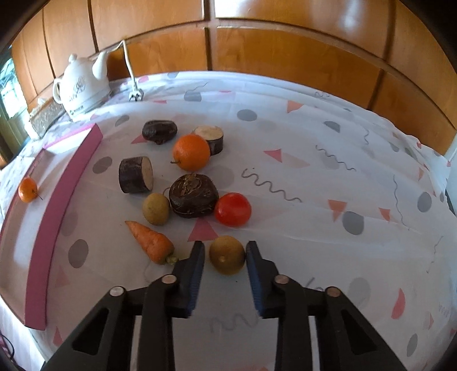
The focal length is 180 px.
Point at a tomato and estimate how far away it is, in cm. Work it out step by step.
Location: (233, 210)
Edges: (216, 203), (250, 216)
Size in the image = sqrt((250 - 216)^2 + (216 - 203)^2) = 36 px
Real size: about 2.9 cm
Distance = focal length * real size / size in the image = 180 * 2.9 / 36 = 14.5 cm
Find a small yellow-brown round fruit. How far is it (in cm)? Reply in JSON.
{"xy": [227, 255], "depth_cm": 11.4}
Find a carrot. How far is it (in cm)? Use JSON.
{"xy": [151, 243], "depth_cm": 12.0}
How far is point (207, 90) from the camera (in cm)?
29.6
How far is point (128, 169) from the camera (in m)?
0.144
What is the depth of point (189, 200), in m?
0.140
